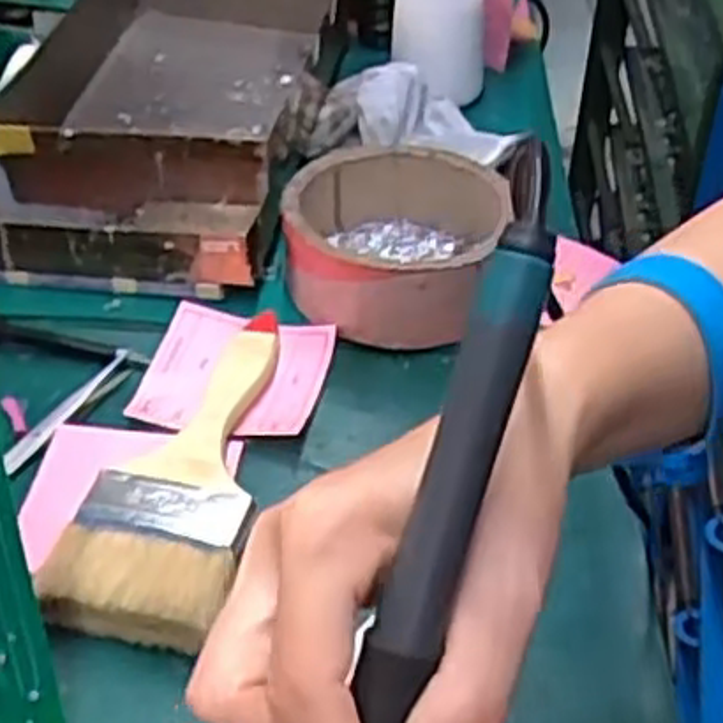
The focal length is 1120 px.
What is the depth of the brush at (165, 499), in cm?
50.2
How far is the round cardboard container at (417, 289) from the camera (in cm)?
60.7
